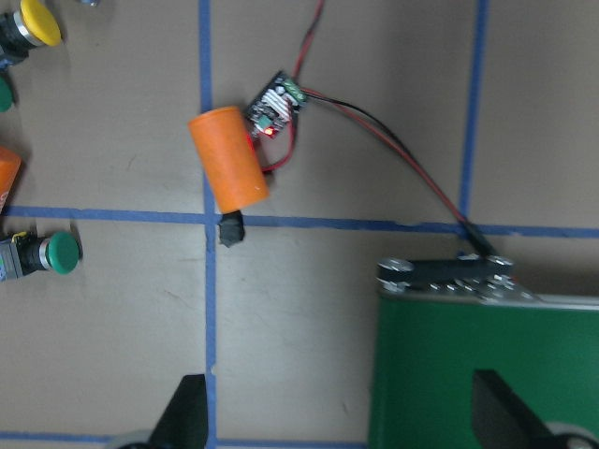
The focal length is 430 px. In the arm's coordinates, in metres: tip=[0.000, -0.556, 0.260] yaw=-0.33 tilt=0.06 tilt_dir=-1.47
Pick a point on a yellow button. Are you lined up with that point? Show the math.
Yellow button: at (38, 19)
Where the gripper would land: (309, 240)
Error right in the image ≈ -0.217 m
Error up in the image ≈ 0.194 m
Image right, in the arm's axes = (cos(yaw), sin(yaw)) = (cos(-0.33), sin(-0.33)) = (0.946, -0.324)
Image up, in the arm's axes = (-sin(yaw), cos(yaw)) = (0.324, 0.946)
Move = error right × image right + error up × image up = -0.217 × (0.946, -0.324) + 0.194 × (0.324, 0.946) = (-0.142, 0.254) m
Goal = tip + move = (0.000, -0.556) + (-0.142, 0.254) = (-0.142, -0.302) m
Length of the move = √((-0.142)² + 0.254²) = 0.291 m
Lined up (within 0.02 m)? 0.291 ≥ 0.02, so no
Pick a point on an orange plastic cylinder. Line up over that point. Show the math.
Orange plastic cylinder: at (219, 135)
Where the gripper would land: (309, 240)
Error right in the image ≈ -0.074 m
Error up in the image ≈ 0.098 m
Image right, in the arm's axes = (cos(yaw), sin(yaw)) = (cos(-0.33), sin(-0.33)) = (0.946, -0.324)
Image up, in the arm's axes = (-sin(yaw), cos(yaw)) = (0.324, 0.946)
Move = error right × image right + error up × image up = -0.074 × (0.946, -0.324) + 0.098 × (0.324, 0.946) = (-0.038, 0.117) m
Goal = tip + move = (0.000, -0.556) + (-0.038, 0.117) = (-0.038, -0.439) m
Length of the move = √((-0.038)² + 0.117²) = 0.123 m
Lined up to begin with (within 0.02 m)? 0.123 ≥ 0.02, so no
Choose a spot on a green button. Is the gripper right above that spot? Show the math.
Green button: at (63, 248)
Where the gripper would land: (309, 240)
Error right in the image ≈ -0.224 m
Error up in the image ≈ 0.002 m
Image right, in the arm's axes = (cos(yaw), sin(yaw)) = (cos(-0.33), sin(-0.33)) = (0.946, -0.324)
Image up, in the arm's axes = (-sin(yaw), cos(yaw)) = (0.324, 0.946)
Move = error right × image right + error up × image up = -0.224 × (0.946, -0.324) + 0.002 × (0.324, 0.946) = (-0.211, 0.074) m
Goal = tip + move = (0.000, -0.556) + (-0.211, 0.074) = (-0.211, -0.482) m
Length of the move = √((-0.211)² + 0.074²) = 0.224 m
Lined up (within 0.02 m)? 0.224 ≥ 0.02, so no
